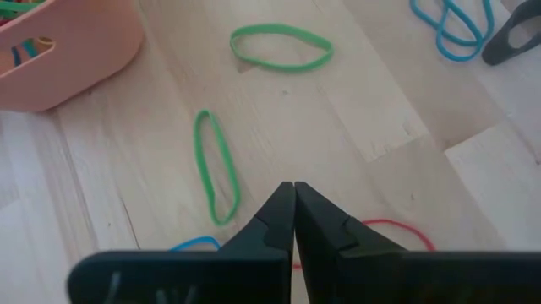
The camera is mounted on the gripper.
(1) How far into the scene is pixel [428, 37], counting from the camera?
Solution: That's 19.2 centimetres.
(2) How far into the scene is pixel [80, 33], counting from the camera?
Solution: That's 15.6 centimetres.
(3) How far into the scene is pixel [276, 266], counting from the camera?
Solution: That's 3.4 centimetres.
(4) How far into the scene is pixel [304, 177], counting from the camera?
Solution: That's 18.1 centimetres.
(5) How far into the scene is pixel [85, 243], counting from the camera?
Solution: That's 18.9 centimetres.
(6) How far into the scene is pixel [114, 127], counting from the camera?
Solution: That's 20.4 centimetres.
